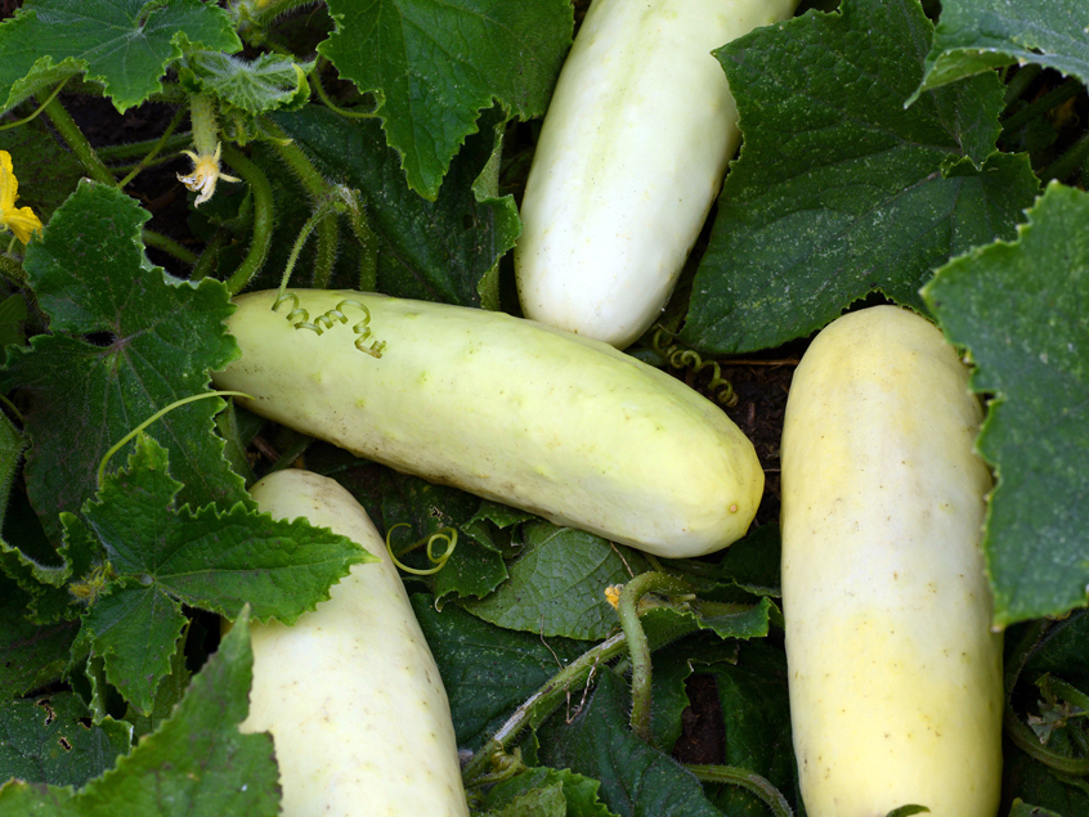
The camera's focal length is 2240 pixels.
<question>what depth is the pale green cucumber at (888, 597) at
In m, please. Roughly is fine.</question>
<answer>About 0.64 m.</answer>
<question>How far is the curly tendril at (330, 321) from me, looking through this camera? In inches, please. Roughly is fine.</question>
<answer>About 28 in.</answer>
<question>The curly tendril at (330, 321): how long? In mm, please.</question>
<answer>About 39 mm.</answer>
